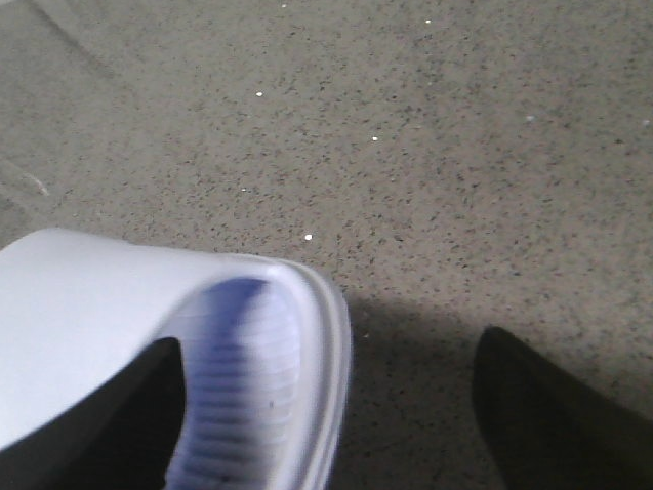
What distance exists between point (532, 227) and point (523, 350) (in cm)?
17.2

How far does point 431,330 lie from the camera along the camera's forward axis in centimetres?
25.3

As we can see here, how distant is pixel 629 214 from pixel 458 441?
0.13 meters

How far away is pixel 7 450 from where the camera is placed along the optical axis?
73mm

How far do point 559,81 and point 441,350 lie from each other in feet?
0.57

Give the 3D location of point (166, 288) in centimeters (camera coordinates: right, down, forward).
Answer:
(-4.9, 1.3, 15.6)

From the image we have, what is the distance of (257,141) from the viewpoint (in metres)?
0.38

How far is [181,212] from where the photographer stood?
1.230 ft

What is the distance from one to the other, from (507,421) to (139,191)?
0.37 meters

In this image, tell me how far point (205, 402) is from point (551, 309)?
0.16 meters

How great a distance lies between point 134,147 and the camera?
44.2cm

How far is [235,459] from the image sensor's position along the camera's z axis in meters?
0.15

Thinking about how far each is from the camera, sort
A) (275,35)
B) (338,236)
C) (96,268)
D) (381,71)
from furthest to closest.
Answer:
(275,35)
(381,71)
(338,236)
(96,268)

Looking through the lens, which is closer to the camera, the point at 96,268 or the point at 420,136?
the point at 96,268

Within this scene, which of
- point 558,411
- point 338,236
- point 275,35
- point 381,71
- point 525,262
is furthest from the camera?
point 275,35

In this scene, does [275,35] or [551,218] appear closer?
[551,218]

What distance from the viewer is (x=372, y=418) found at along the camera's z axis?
24.4 centimetres

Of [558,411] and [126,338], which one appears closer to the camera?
[558,411]

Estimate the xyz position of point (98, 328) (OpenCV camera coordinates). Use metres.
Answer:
(-0.066, 0.024, 0.147)

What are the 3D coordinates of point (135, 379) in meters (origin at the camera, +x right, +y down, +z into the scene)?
(-0.035, 0.025, 0.094)

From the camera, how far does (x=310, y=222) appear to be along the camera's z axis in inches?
12.55

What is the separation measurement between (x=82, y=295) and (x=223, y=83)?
31.6 cm

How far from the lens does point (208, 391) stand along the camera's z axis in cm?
15.8
